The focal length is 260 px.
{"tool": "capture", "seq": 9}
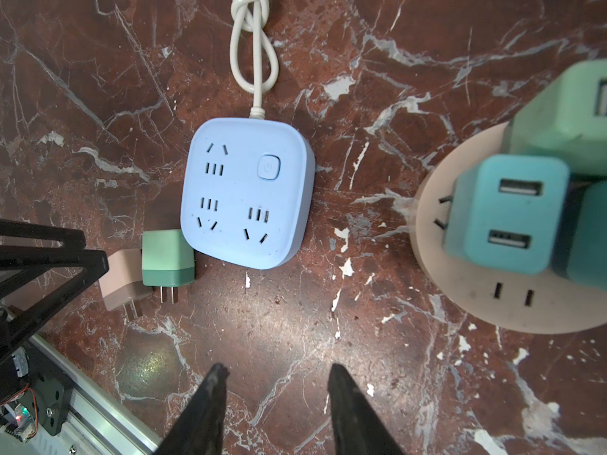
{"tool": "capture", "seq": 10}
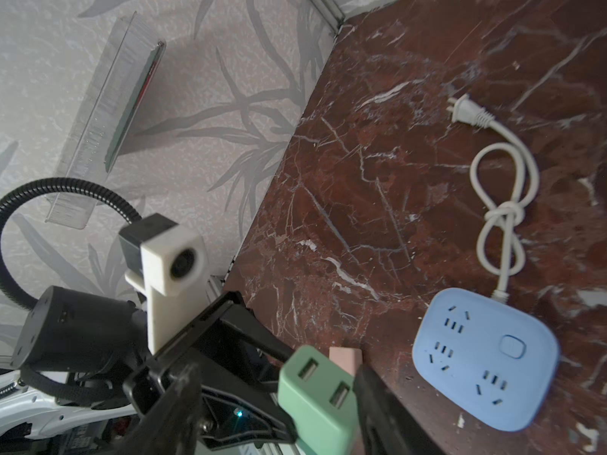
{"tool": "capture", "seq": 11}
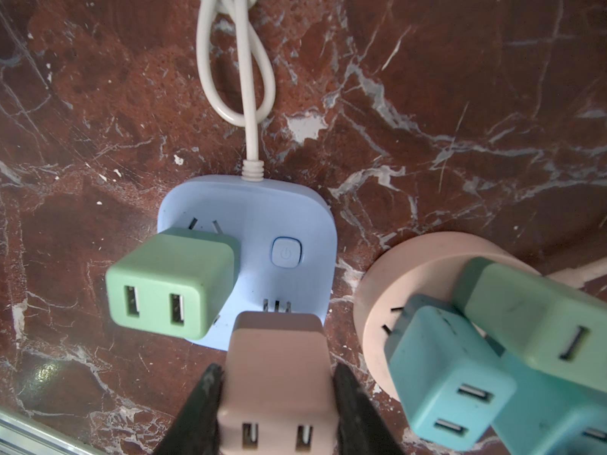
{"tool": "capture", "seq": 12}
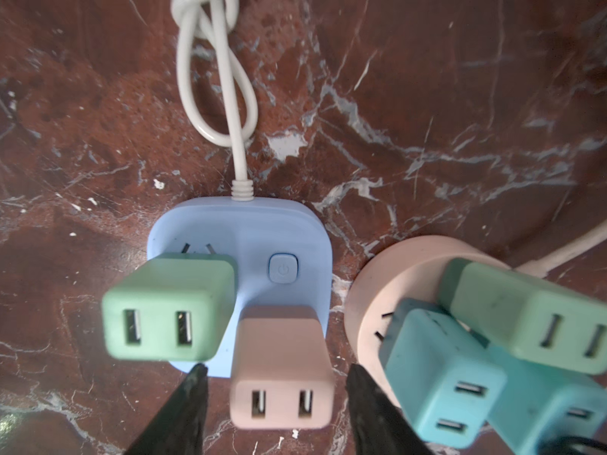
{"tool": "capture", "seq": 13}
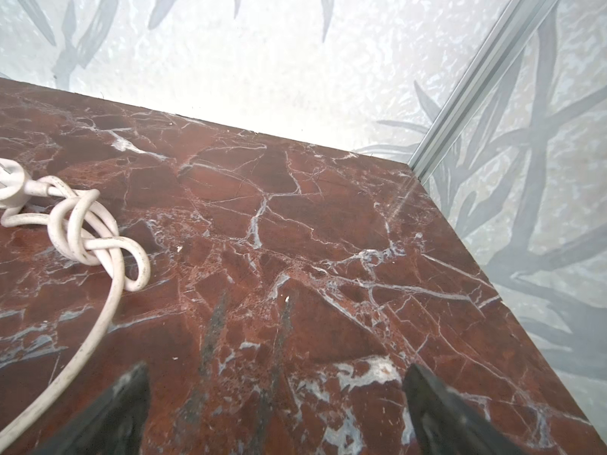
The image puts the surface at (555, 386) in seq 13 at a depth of 9.7 inches.
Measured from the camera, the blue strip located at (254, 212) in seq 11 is 5.0 inches away.
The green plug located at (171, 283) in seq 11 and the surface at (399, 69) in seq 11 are 5.6 inches apart.
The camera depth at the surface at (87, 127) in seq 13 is 11.2 inches.
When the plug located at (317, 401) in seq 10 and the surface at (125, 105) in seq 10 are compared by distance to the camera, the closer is the plug located at (317, 401) in seq 10.
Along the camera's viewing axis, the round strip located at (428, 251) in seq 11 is 5.7 inches out.
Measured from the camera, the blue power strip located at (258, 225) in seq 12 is 5.0 inches away.
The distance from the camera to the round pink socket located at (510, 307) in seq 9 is 5.7 inches.
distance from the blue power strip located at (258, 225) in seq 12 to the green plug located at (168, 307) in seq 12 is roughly 2.2 inches
